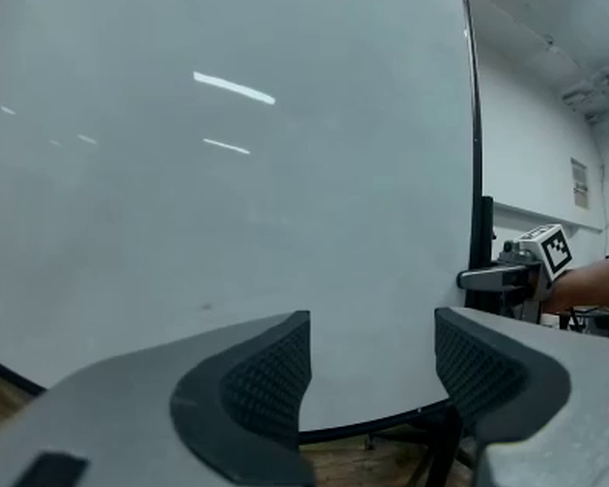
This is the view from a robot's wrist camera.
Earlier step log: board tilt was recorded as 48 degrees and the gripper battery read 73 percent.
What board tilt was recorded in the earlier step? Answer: The recorded board tilt was 48 degrees.
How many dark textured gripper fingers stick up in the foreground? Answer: There are two dark textured gripper fingers in the foreground.
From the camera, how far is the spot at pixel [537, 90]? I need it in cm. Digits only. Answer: 137.3
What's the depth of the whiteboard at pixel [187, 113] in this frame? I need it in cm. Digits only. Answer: 22.2
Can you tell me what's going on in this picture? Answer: A gripper with two open fingers is facing a big white board that fills most of the view. On the right, someone's arm reaches in next to another device carrying a black-and-white marker. The room behind has white walls, and a bit of wooden floor shows at the bottom.
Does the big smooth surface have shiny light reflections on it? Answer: Yes, bright streaks of reflected light show on it.
